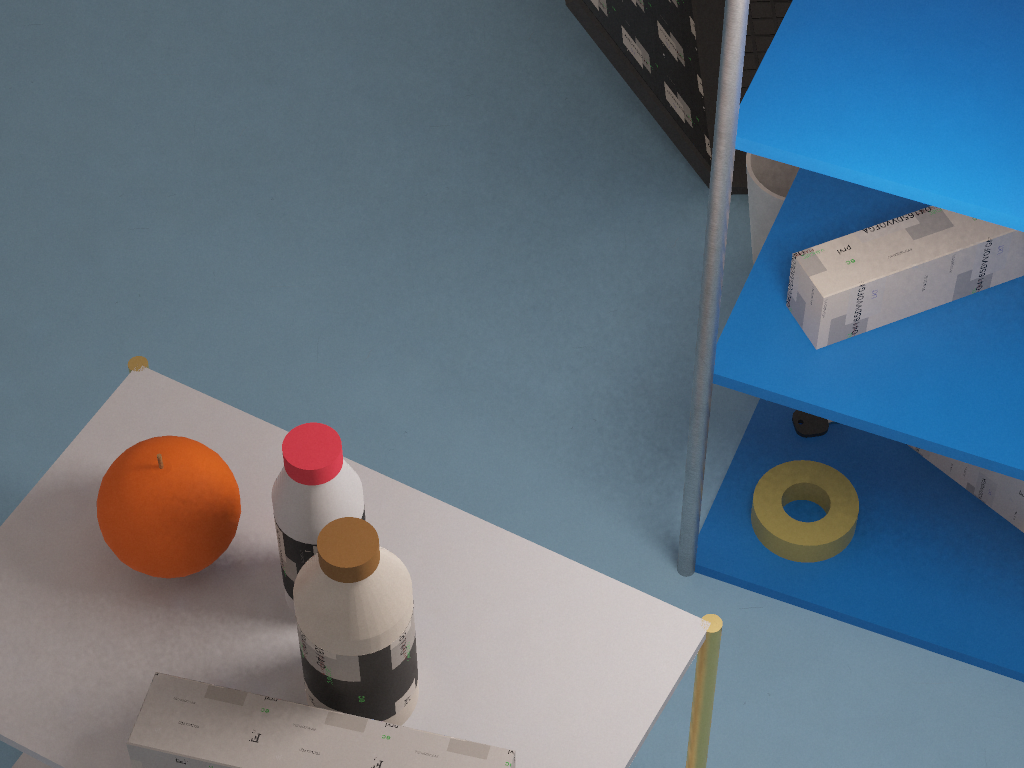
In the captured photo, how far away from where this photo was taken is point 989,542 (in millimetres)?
1565

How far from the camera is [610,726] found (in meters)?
1.254

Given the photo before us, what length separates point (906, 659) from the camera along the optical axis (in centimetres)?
152.0

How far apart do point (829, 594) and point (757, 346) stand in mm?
208

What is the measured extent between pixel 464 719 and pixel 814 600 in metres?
0.357

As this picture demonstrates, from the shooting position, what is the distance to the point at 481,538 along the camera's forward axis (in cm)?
132.9

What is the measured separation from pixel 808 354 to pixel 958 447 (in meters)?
0.106

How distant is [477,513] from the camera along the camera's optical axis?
159.3 cm

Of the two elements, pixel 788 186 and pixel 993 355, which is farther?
pixel 788 186

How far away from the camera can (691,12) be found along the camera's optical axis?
186.4 centimetres

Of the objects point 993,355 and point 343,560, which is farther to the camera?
point 993,355

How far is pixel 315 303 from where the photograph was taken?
170.9cm

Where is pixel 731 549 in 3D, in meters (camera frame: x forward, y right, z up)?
(1.562, 0.142, -0.107)

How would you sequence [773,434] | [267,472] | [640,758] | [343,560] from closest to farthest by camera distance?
[343,560]
[267,472]
[640,758]
[773,434]

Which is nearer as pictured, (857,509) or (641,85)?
(857,509)

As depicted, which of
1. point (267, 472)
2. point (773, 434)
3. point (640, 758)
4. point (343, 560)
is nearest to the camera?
point (343, 560)

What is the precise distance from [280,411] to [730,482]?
31.1cm

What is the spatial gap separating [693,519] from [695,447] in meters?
0.074

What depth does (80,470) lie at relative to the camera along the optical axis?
1360 millimetres

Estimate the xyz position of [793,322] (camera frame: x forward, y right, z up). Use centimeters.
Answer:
(142.8, 16.7, 3.6)

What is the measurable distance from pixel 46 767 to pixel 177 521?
0.280 meters

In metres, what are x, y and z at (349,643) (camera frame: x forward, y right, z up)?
(1.177, -0.079, -0.127)

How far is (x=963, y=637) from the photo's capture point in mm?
1519
